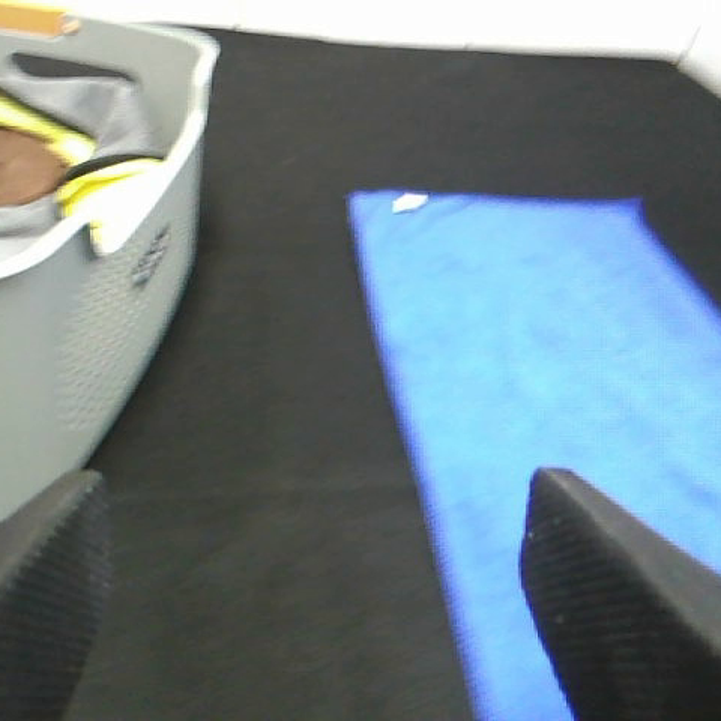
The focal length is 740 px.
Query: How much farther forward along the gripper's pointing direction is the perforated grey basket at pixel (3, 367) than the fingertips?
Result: approx. 209 millimeters
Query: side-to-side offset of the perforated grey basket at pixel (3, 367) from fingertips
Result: left by 138 millimeters
